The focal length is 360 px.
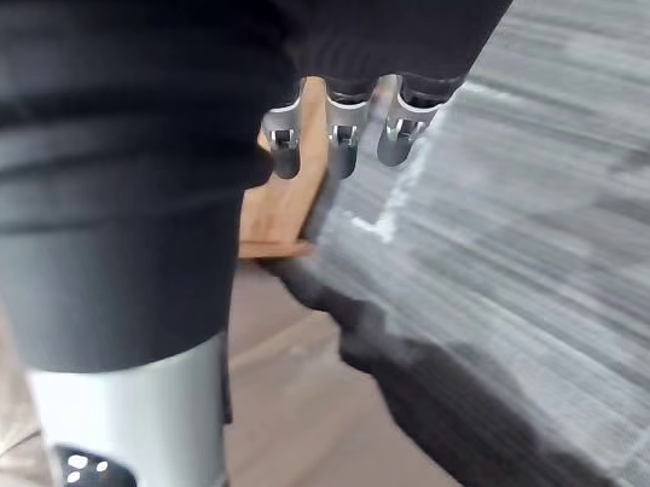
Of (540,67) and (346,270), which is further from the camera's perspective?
(346,270)

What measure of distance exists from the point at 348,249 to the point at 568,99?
1.566 ft

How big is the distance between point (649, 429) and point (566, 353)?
0.422 ft

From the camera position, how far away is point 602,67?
54.4cm

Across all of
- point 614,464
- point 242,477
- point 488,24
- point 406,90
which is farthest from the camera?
point 614,464

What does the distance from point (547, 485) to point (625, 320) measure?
0.283 metres

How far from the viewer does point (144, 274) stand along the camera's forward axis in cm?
5.1

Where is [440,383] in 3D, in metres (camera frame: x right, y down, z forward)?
(0.216, 0.265, 0.702)

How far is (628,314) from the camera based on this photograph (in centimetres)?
52.7

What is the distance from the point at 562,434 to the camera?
574mm

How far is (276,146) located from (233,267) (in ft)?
0.335

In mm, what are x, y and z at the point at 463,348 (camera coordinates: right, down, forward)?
(249, 190, 675)

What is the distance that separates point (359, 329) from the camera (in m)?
0.828

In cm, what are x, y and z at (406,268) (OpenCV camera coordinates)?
(16.5, 5.2, 75.3)

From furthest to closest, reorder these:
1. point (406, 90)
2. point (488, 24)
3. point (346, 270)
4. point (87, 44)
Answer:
point (346, 270)
point (406, 90)
point (488, 24)
point (87, 44)

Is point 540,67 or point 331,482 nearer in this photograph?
point 331,482

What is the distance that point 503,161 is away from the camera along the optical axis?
2.077ft

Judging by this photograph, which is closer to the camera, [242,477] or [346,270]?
[242,477]

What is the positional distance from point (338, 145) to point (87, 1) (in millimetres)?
145

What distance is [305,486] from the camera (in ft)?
1.263

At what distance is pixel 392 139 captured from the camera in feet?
0.578

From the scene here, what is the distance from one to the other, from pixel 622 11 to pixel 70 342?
73.8cm

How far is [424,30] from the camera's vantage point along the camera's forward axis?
3.18 inches
